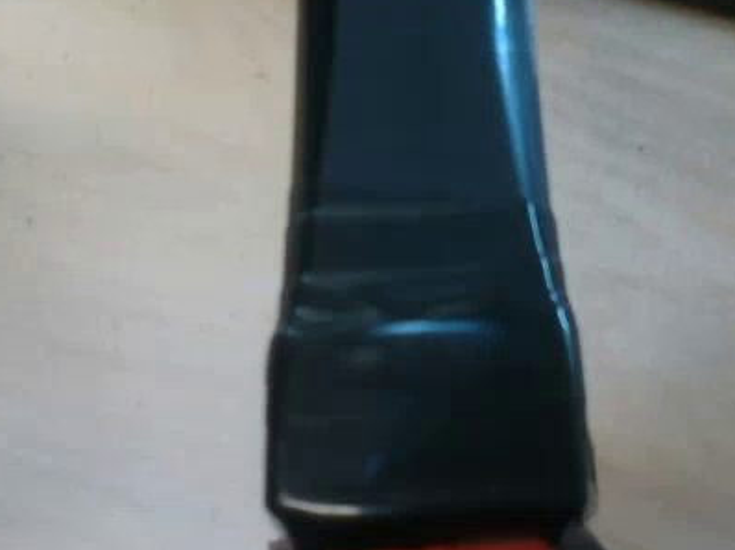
foreground pick, the surface at column 403, row 170 vs the surface at column 623, row 21	The surface at column 403, row 170.
the surface at column 313, row 547 or the surface at column 6, row 165 nearer camera	The surface at column 313, row 547.
estimated depth of the surface at column 566, row 251	278 mm.
distance from the surface at column 340, row 255 to the surface at column 313, row 547	23 mm.
true distance the surface at column 403, row 170 to the surface at column 623, row 21	220 mm.
the surface at column 340, row 255 camera range	92 mm.
the surface at column 414, row 414 camera depth	86 mm.
